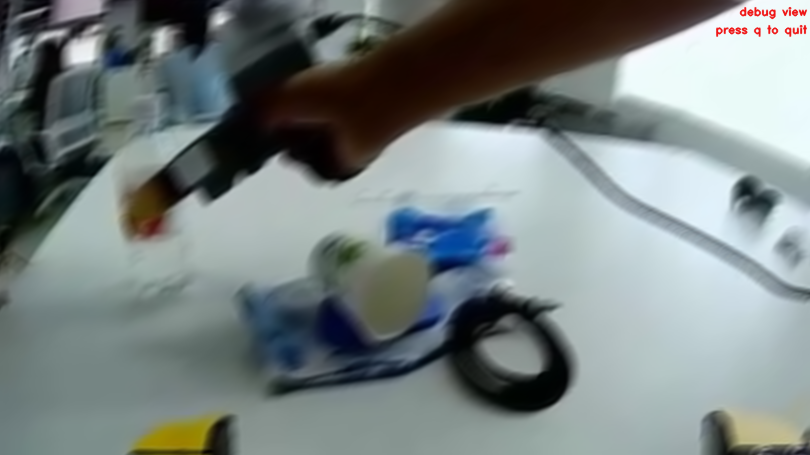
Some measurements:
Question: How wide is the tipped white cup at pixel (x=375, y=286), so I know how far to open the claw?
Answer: Measured across, the tipped white cup at pixel (x=375, y=286) comes to 93 millimetres.

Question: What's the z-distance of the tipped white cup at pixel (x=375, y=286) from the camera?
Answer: By my estimate, the tipped white cup at pixel (x=375, y=286) is 289 millimetres from the camera.

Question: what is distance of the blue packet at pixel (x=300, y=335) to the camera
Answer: Relative to the camera, the blue packet at pixel (x=300, y=335) sits at a depth of 302 millimetres.

